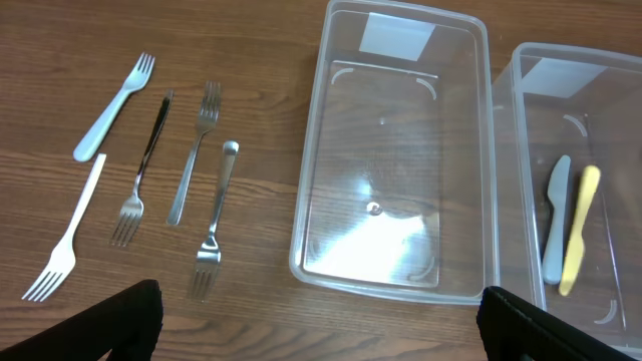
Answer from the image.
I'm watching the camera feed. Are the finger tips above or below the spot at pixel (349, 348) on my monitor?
above
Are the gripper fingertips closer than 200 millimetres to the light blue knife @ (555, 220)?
no
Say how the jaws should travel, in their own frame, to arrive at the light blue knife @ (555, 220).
right: 287 millimetres, down: 145 millimetres and forward: 266 millimetres
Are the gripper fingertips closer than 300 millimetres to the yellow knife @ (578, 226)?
no
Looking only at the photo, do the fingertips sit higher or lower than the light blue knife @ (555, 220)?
lower
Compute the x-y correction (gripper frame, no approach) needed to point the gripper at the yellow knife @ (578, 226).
right: 316 millimetres and down: 152 millimetres
